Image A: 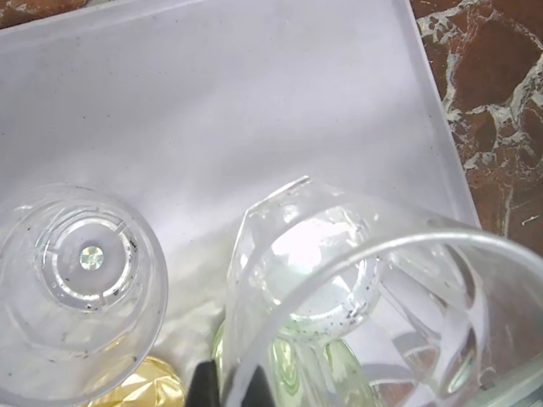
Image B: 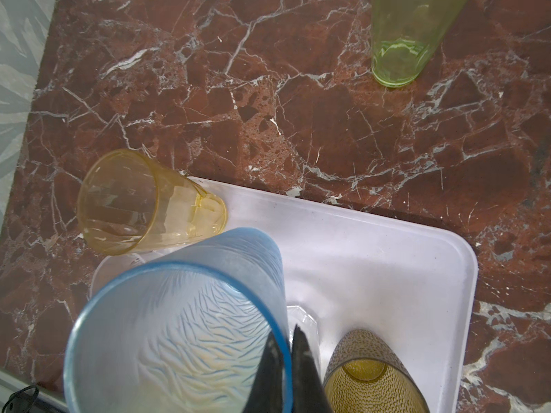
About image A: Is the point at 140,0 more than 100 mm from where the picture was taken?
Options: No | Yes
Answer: Yes
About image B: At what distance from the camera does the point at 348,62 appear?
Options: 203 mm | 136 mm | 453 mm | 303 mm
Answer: 303 mm
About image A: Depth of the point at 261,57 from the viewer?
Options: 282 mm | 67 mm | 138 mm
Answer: 282 mm
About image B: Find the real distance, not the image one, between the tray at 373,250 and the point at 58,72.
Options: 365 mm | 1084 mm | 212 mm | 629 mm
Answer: 629 mm
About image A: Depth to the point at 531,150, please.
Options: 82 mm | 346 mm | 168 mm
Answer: 346 mm
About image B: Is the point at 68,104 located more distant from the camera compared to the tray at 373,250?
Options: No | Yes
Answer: Yes
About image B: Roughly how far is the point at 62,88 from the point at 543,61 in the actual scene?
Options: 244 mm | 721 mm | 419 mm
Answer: 721 mm
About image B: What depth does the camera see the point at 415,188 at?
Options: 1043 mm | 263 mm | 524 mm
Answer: 263 mm
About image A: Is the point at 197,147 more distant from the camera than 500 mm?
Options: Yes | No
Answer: No
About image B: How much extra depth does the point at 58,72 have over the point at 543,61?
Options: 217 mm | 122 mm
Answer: 217 mm
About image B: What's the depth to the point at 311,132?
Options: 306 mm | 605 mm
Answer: 306 mm
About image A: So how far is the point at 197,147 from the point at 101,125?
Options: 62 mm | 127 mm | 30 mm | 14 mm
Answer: 62 mm
